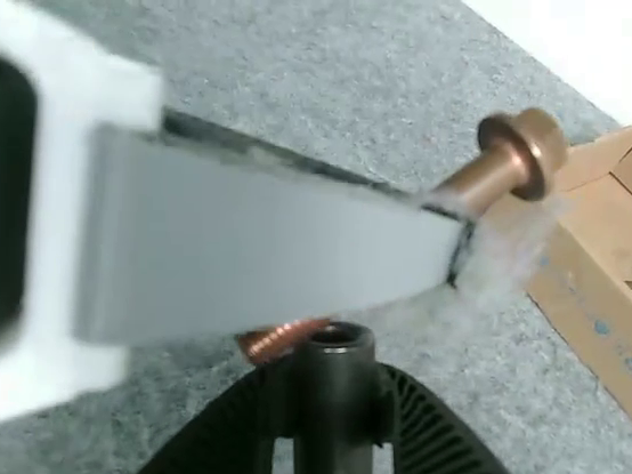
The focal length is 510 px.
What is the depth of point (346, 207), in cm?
6.7
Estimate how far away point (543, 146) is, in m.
0.100
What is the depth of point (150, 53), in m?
0.318
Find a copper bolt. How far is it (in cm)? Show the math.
Location: (524, 145)
Endpoints: (472, 219), (546, 113)
Span in pixels = √((546 − 472)² + (219 − 113)²) = 129 px
Real span ≈ 2.6 cm
Distance = focal length × real span / span in pixels = 510 × 2.6 / 129 = 10.3 cm
